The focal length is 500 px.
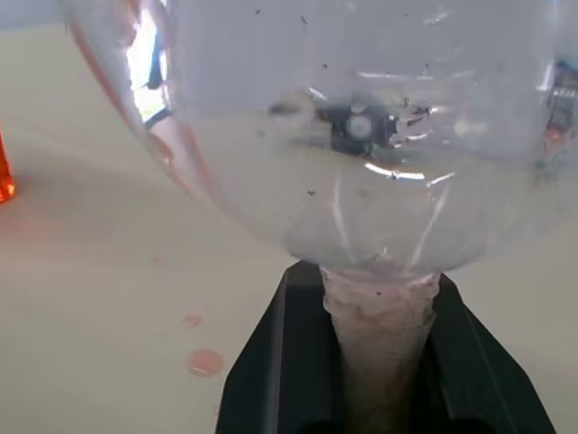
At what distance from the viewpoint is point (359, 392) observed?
65mm

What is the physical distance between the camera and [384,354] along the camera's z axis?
0.209ft

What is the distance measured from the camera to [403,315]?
0.062 meters

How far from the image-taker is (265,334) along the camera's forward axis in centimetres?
6.7

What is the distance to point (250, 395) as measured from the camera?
0.058 m

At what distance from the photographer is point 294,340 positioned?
6.4 cm

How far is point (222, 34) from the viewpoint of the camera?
0.209 feet

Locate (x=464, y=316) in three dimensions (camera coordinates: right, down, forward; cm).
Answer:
(2.5, 1.4, 7.0)

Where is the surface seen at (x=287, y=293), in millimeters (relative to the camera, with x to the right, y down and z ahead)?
(0, 11, 73)

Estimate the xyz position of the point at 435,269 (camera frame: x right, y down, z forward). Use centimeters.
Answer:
(1.8, 0.7, 6.2)

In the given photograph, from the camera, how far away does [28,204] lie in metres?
0.245

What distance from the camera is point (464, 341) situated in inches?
2.58
